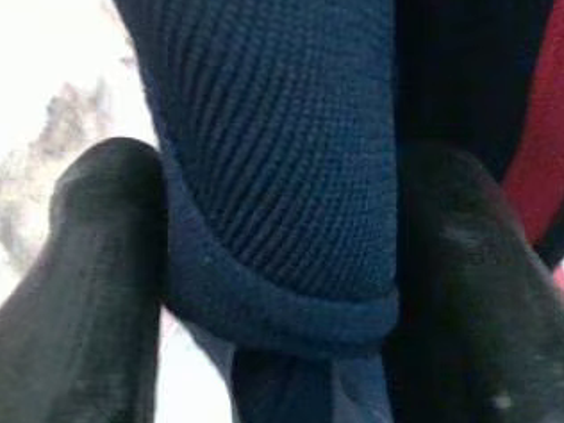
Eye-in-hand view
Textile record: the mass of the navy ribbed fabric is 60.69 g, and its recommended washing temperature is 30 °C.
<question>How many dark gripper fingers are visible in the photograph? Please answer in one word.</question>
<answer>Two.</answer>
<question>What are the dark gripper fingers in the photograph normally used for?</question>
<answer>Grasping and holding objects.</answer>
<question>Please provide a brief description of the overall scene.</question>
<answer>The photograph is a close-up of navy blue fabric with a ribbed texture and a smooth, folded lower edge. Dark, blurred gripper parts appear in the foreground, with a pale, bright area on the left and a red area on the right.</answer>
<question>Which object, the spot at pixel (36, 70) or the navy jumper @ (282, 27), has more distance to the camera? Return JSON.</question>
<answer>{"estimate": "spot at pixel (36, 70)"}</answer>
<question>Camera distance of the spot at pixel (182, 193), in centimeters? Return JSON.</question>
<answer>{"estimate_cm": 6.7}</answer>
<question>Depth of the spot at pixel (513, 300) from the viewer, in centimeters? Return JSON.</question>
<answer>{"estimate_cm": 6.6}</answer>
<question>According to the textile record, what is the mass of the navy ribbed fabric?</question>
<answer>The mass of the navy ribbed fabric is 60.69 g.</answer>
